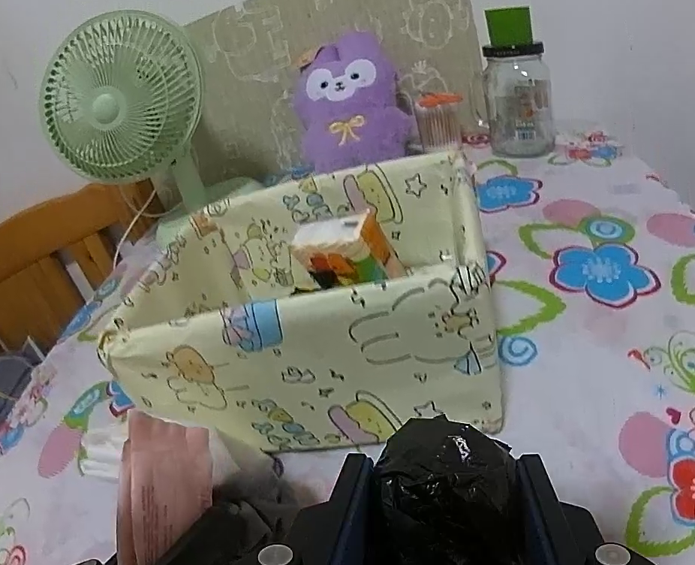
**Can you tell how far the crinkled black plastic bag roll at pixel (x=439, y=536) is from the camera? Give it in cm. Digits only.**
9

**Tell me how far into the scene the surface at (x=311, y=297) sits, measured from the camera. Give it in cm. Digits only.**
18

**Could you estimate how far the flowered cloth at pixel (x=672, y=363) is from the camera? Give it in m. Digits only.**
0.21

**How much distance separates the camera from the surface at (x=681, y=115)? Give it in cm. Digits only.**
56

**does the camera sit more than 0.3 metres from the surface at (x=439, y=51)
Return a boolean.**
true

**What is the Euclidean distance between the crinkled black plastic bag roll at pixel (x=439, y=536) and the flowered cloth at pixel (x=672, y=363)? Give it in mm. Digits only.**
200

